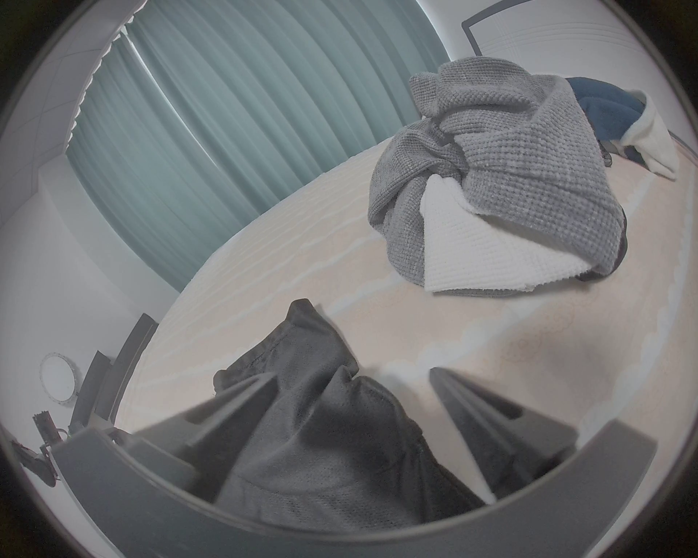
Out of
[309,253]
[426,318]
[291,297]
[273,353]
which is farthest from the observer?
[309,253]

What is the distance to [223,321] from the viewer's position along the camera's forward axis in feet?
0.930

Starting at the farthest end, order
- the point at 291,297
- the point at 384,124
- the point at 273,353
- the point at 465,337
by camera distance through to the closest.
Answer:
the point at 384,124
the point at 291,297
the point at 273,353
the point at 465,337

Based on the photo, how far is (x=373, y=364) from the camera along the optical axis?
0.115 meters

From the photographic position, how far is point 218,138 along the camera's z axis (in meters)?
0.870

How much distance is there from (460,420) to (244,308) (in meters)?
0.295

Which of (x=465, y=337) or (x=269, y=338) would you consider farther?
(x=269, y=338)

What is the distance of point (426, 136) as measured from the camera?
134 mm

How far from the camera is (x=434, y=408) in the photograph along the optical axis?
8.0cm

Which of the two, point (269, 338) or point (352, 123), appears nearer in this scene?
point (269, 338)

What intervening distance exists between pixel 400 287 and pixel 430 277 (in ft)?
0.119

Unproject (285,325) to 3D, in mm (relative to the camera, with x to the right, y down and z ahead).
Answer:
(-60, 44, 169)

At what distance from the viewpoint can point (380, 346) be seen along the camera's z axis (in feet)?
0.397

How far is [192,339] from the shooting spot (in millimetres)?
314

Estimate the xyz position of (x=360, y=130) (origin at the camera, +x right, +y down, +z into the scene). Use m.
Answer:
(0.063, -0.833, 0.895)

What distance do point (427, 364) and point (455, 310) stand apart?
0.039 m

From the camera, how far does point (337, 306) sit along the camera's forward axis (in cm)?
16.9

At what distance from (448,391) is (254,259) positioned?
0.459 m

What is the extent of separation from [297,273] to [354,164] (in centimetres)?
57.4

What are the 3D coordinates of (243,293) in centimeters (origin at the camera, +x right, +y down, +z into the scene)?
(-19.0, 2.8, 31.2)

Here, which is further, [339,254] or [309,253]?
[309,253]

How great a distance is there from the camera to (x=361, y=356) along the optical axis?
123 millimetres
